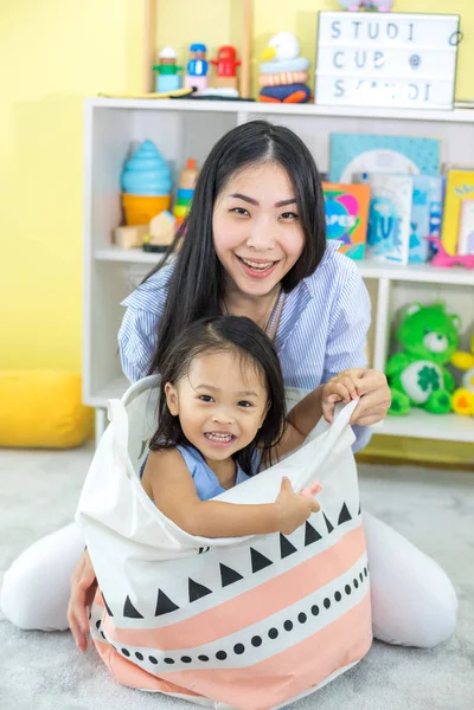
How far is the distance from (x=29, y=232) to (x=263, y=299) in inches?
49.9

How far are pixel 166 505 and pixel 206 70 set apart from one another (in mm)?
1408

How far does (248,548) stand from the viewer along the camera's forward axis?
1237 millimetres

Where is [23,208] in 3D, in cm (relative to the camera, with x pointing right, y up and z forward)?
(-59, 40, 258)

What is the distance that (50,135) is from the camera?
2.52 m

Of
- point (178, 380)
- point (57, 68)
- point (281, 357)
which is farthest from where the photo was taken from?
point (57, 68)

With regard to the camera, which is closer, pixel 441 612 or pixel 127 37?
pixel 441 612

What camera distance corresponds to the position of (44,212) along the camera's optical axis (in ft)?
8.45

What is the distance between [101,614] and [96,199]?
119 centimetres

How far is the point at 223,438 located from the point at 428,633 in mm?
491

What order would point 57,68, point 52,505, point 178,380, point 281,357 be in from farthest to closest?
point 57,68, point 52,505, point 281,357, point 178,380

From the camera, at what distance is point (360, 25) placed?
2.20 metres

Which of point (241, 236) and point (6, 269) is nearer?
point (241, 236)

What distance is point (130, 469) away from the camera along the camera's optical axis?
115cm

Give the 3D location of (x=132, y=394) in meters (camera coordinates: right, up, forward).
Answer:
(-0.15, -0.06, 1.33)

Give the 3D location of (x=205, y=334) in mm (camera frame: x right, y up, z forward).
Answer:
(-42, 28, 1274)

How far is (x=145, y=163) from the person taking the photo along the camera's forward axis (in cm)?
240

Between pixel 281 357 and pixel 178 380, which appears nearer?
pixel 178 380

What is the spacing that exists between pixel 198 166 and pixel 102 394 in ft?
2.13

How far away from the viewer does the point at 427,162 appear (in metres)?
2.37

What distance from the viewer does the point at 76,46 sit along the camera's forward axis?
2.46 metres

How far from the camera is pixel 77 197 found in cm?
255

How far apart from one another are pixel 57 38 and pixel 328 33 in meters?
0.74
